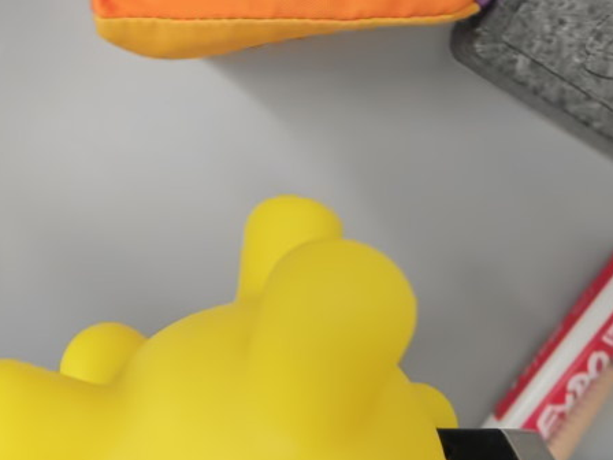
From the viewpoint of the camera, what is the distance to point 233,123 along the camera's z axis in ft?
0.669

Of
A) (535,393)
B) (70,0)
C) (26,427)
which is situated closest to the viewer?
(26,427)

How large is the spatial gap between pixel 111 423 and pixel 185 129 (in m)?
0.141

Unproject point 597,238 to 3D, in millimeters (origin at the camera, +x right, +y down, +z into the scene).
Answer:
(88, 3, 216)

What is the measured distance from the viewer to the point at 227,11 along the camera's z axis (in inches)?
5.12

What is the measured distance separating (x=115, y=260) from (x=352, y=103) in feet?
0.282

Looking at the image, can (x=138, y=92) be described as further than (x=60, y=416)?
Yes

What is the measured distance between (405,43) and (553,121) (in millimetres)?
46

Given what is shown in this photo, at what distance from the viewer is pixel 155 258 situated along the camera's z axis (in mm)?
212

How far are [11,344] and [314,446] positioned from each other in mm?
178

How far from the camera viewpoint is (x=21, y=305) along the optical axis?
0.214 m

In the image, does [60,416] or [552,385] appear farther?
[552,385]

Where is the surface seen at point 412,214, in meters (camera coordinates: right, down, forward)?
(0.032, -0.005, 0.213)

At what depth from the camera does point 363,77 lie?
0.664 ft

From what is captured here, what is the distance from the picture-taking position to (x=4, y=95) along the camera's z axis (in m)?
0.199

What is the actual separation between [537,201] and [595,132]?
34mm

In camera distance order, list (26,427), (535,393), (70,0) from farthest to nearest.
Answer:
(535,393) → (70,0) → (26,427)

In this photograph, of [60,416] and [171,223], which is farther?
[171,223]

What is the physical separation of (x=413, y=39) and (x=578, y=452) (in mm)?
146

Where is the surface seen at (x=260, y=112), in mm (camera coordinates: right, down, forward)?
(-13, -34, 204)

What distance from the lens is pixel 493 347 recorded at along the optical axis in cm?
22.4

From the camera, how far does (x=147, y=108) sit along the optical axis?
20.2 cm

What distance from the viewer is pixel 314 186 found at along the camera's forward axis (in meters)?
0.209
